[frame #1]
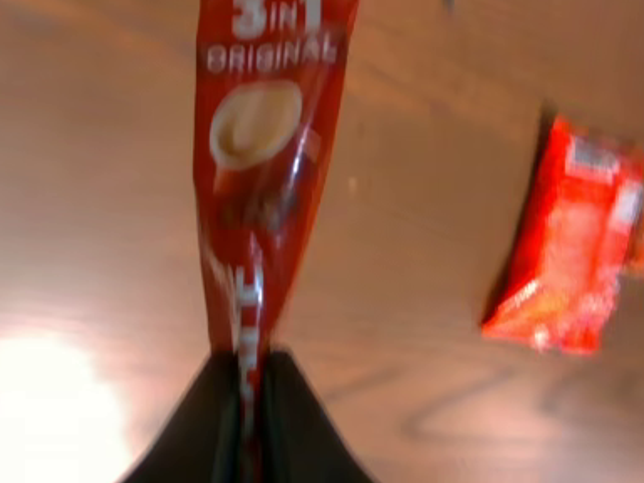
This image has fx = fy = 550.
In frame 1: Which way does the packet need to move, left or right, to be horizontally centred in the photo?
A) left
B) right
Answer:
A
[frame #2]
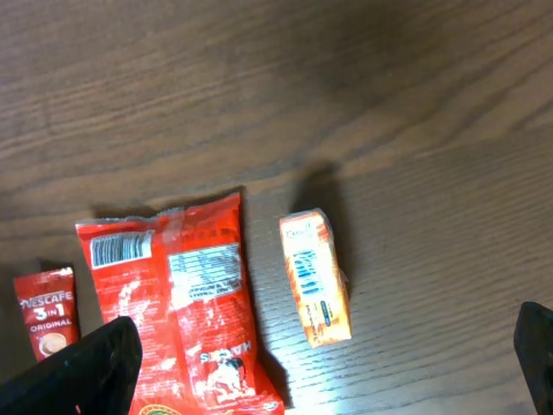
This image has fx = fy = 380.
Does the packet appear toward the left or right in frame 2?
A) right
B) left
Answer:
B
